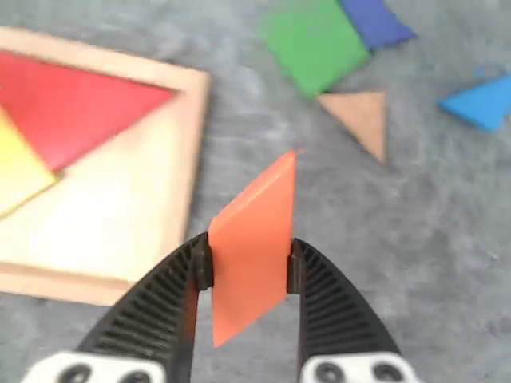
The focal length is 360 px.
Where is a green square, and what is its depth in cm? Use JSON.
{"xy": [315, 40], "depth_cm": 16.7}
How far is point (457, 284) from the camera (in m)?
0.208
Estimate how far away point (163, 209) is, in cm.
18.4
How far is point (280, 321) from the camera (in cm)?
20.0
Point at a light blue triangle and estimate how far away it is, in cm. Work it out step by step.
Location: (483, 100)
Opposite edges: (473, 87), (491, 131)
Apparent size = sqrt((491 - 473)**2 + (131 - 87)**2) = 48 px
Real size ~ 2.5 cm
Depth = focal length * real size / apparent size = 360 * 2.5 / 48 = 18.8 cm
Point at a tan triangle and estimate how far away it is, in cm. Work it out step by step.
Location: (358, 118)
Opposite edges: (349, 130), (385, 93)
Apparent size = sqrt((385 - 349)**2 + (130 - 93)**2) = 52 px
Real size ~ 2.7 cm
Depth = focal length * real size / apparent size = 360 * 2.7 / 52 = 18.7 cm
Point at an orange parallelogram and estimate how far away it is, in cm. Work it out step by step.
Location: (251, 230)
Opposite edges: (209, 246), (289, 251)
Apparent size = sqrt((289 - 209)**2 + (251 - 246)**2) = 80 px
Real size ~ 2.8 cm
Depth = focal length * real size / apparent size = 360 * 2.8 / 80 = 12.6 cm
